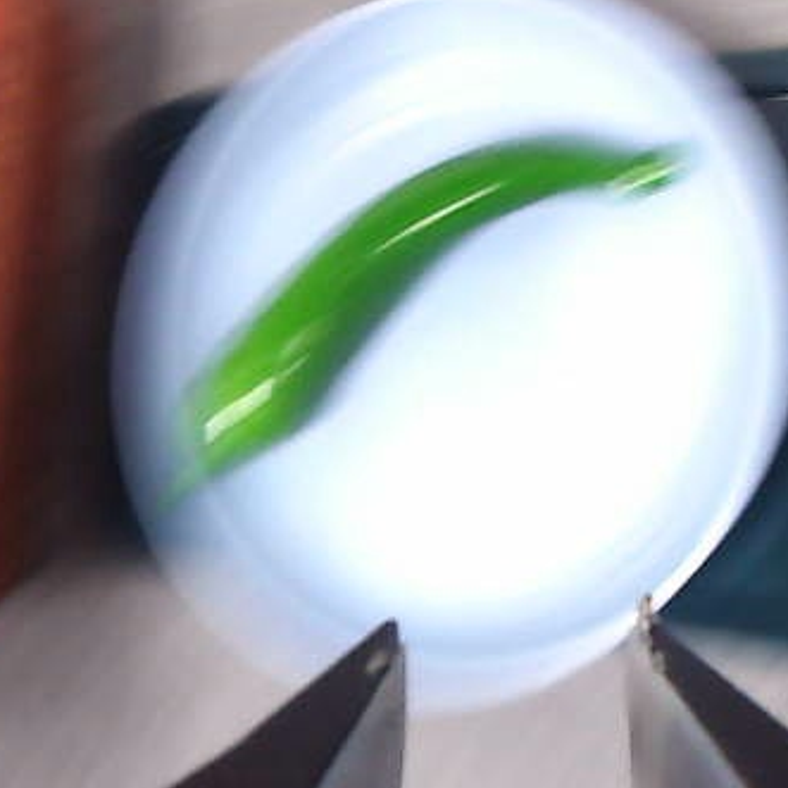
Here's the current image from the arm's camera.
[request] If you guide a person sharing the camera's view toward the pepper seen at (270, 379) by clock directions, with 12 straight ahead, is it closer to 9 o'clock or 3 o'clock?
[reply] 9 o'clock.
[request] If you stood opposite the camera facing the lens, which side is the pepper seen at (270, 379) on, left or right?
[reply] Right.
